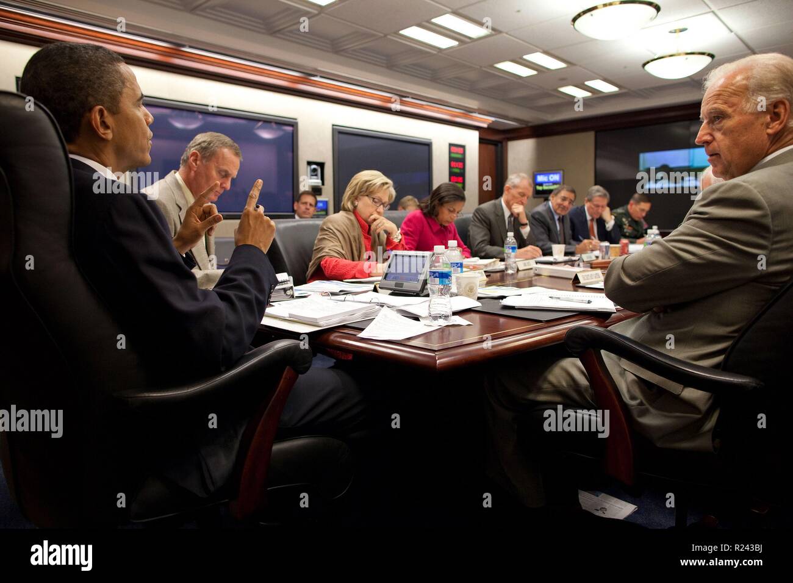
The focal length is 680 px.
From the plastic water bottle at [439, 286] to the man in dark suit at [159, 265] it is 3.0 ft.
The segment joining the dark suit jacket at [171, 314] and the wooden conference table at [463, 339] has a length of 2.2 ft.
The point at [241, 324] lies at a distance from the point at [31, 397] of about 1.4 ft.
The range from the camera to the dark suit jacket at [171, 314] is 4.4 ft.
